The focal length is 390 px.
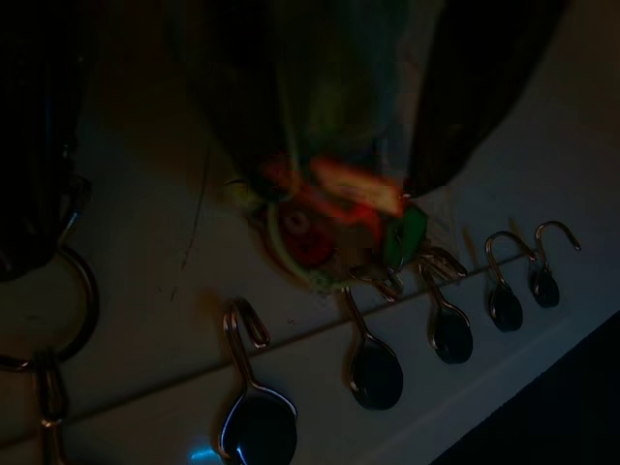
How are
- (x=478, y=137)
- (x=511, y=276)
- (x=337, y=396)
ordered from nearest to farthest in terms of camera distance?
(x=478, y=137) → (x=337, y=396) → (x=511, y=276)

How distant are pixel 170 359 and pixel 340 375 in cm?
5.5

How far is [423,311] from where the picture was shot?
153 millimetres

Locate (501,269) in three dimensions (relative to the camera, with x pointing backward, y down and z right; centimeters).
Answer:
(-19.4, 1.5, 9.7)

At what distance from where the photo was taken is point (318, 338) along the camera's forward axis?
12.3cm

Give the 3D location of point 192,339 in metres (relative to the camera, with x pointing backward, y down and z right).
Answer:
(-0.101, 0.026, -0.031)

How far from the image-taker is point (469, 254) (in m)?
0.18

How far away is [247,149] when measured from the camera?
0.297 ft

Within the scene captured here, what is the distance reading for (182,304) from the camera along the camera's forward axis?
101 millimetres

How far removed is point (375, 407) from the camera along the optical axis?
0.13 metres

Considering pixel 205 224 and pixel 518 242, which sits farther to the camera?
pixel 518 242

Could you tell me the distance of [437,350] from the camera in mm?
153

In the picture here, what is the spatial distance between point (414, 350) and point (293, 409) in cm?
5.7

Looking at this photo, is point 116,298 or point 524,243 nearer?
point 116,298

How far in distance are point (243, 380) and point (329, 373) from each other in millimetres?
30

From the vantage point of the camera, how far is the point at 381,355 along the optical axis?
13.3 cm

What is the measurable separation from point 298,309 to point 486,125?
7.4 cm
